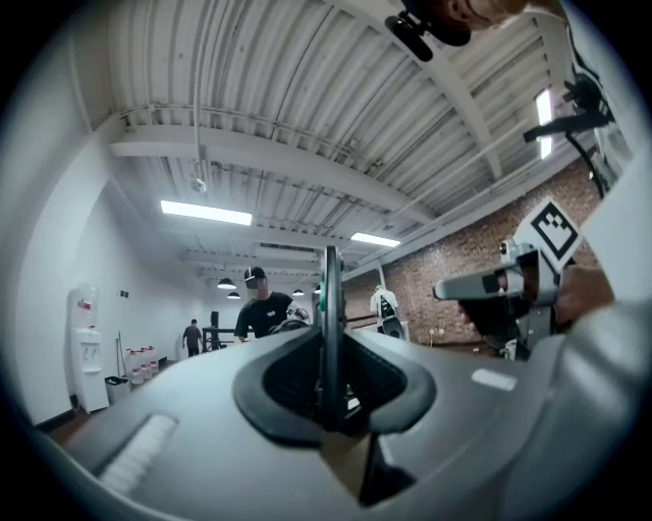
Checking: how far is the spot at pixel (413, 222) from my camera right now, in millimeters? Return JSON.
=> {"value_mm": 3442}
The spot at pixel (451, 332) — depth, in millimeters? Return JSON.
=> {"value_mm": 2525}
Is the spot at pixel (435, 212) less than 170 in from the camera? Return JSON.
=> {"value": true}
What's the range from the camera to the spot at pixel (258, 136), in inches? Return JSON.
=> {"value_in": 54.2}
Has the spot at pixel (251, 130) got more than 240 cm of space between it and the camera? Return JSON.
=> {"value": false}
